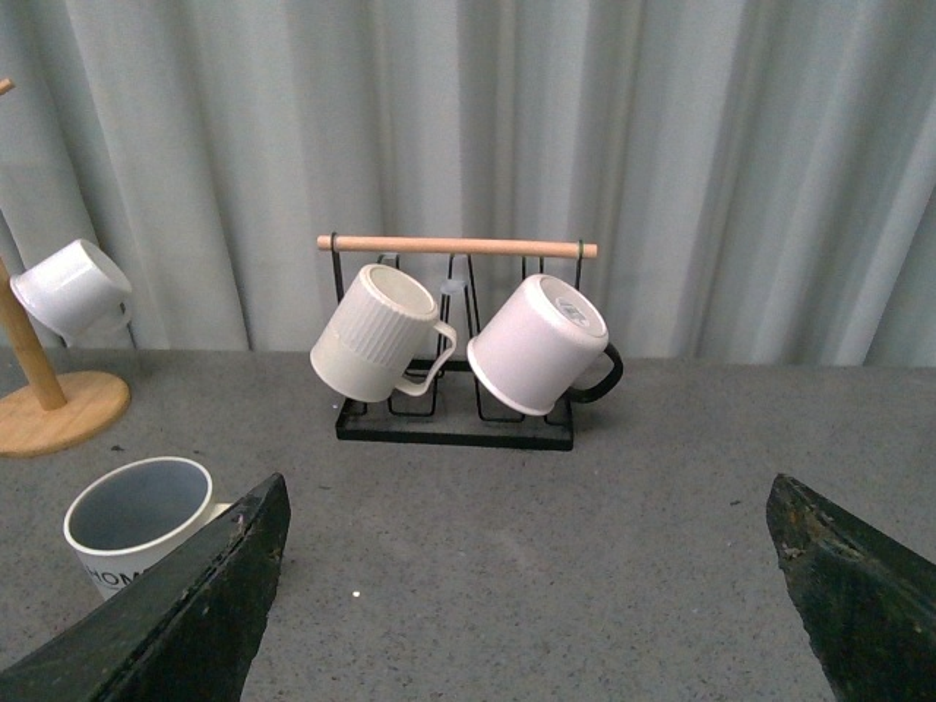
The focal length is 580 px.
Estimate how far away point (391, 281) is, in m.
0.50
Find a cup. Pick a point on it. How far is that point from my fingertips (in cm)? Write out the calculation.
Where the fingertips would meet: pixel (514, 488), depth ≈ 10.0 cm
Cup: pixel (385, 318), depth ≈ 46.5 cm
Forward = object depth − fingertip depth = 46.5 − 10.0 = 36.5 cm
Right of the fingertips ≈ -7.5 cm
Down from the fingertips ≈ -5.4 cm
Distance = √(forward² + right² + down²) = √(36.5² + (-7.5)² + (-5.4)²) = 37.7 cm
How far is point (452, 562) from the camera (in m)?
0.43
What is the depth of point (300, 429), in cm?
57.0
